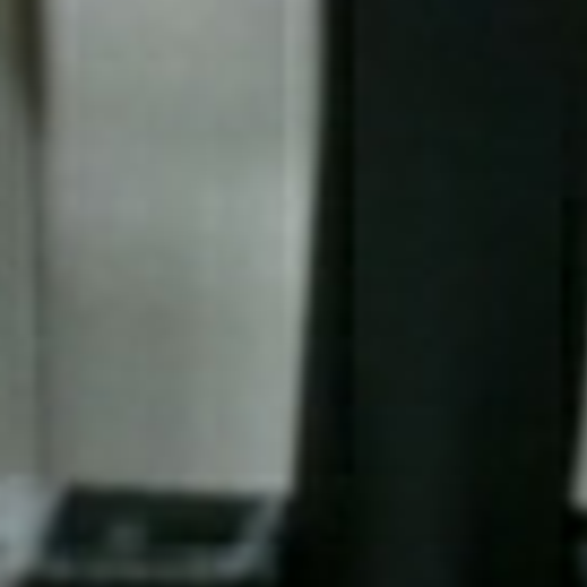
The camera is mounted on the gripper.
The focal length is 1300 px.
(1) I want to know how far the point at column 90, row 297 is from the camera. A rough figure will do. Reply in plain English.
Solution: The depth is 3 inches.
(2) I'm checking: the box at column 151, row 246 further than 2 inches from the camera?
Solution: yes
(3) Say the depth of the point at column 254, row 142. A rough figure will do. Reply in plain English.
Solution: The depth is 3 inches.
